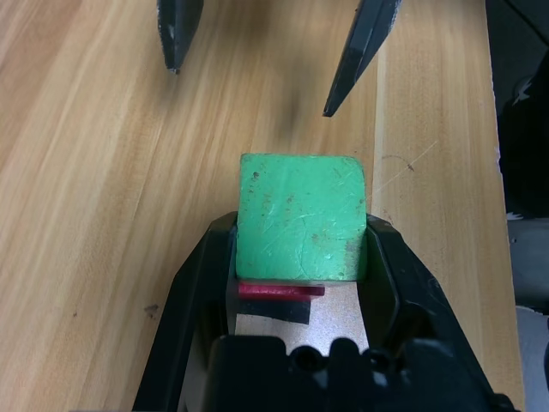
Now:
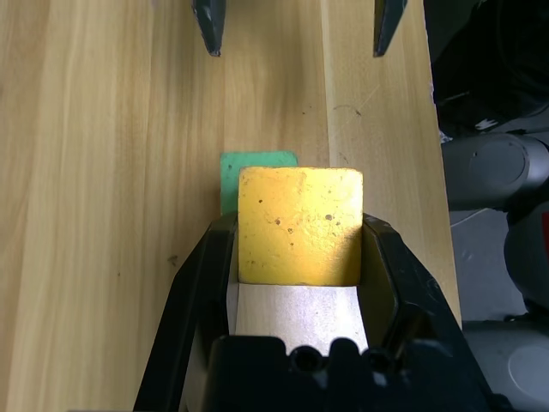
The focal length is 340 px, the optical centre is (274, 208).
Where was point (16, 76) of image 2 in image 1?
[24, 58]
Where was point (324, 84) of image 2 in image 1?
[374, 129]
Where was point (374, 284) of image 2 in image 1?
on the gripper
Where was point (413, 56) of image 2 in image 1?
[478, 117]
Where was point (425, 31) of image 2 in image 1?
[492, 92]
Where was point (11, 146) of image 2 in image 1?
out of view
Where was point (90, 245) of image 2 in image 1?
[48, 267]
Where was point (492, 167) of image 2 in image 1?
[542, 263]
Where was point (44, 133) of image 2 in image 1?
[34, 123]
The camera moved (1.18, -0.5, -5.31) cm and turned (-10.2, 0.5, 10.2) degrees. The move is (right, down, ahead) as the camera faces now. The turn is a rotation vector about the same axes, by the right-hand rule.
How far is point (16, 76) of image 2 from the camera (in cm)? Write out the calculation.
Same point in image 1: (24, 58)
Lens distortion: small
With the camera's turn undone = (24, 58) rotated by (10.2, -0.5, -10.2) degrees = (-34, 32)
Parallax in x = -34 − 16 = -50 px
Pixels from centre = -34 − 274 = -308 px
Depth = (focal length × move right − pixels from centre × move ahead) / parallax = (340 × 1.18 − (-308) × (-5.31)) / (-50) = (401.2 − 1635.48) / (-50) = -1234.28 / (-50) = 24.7 cm
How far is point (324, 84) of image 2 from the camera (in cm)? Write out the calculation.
Same point in image 1: (374, 129)
Lens distortion: small
With the camera's turn undone = (374, 129) rotated by (10.2, -0.5, -10.2) degrees = (355, 45)
Parallax in y = 45 − 84 = -39 px
Pixels from centre = 45 − 208 = -163 px
Depth = (focal length × move down − pixels from centre × move ahead) / parallax = (340 × (-0.5) − (-163) × (-5.31)) / (-39) = (-170 − 865.53) / (-39) = -1035.53 / (-39) = 26.6 cm
